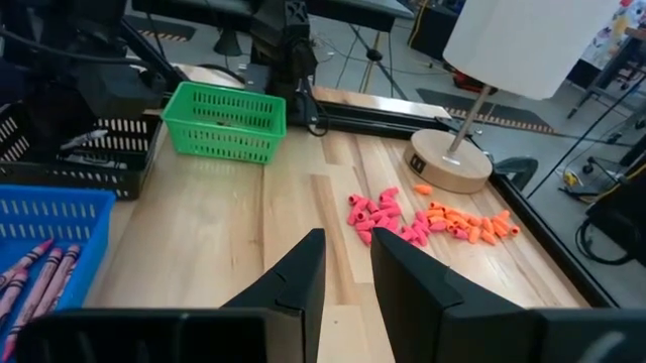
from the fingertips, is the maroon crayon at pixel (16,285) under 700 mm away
yes

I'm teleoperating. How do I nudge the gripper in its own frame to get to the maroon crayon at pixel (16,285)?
left: 249 mm, down: 108 mm and forward: 113 mm

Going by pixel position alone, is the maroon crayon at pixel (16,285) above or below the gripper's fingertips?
below

